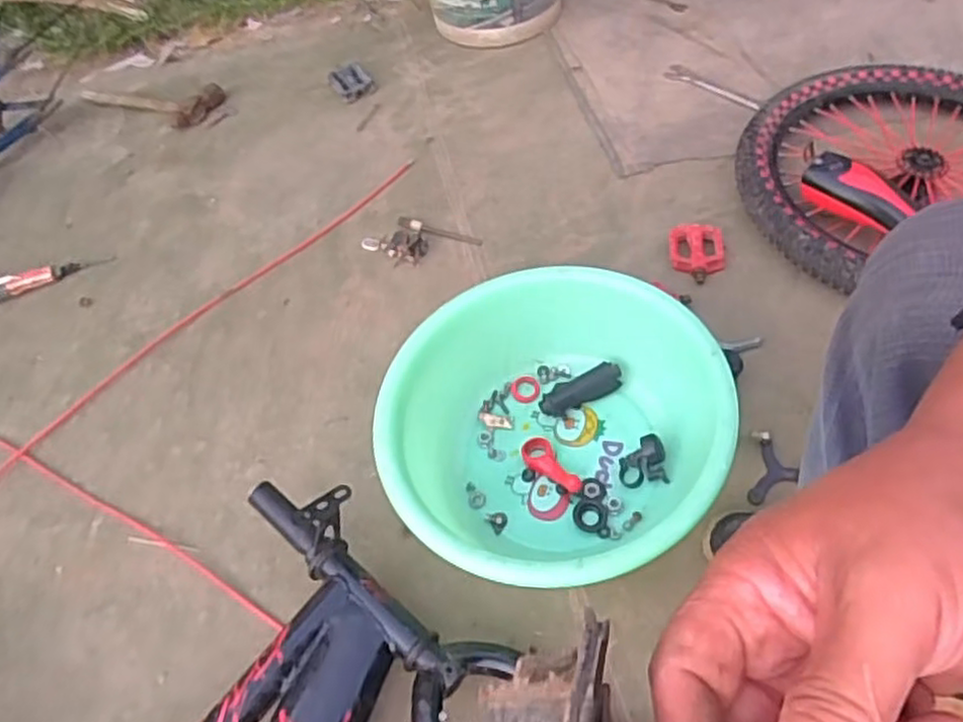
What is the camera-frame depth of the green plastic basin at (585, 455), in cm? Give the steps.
Edges: (371, 427), (738, 427)
Real size parallel to the image plane ≈ 39.1 cm
Size in the image = 738 - 371 = 367 px
Focal length ≈ 720 px
Depth = focal length · real size / size in the image = 720 · 39.1 / 367 = 76.7 cm
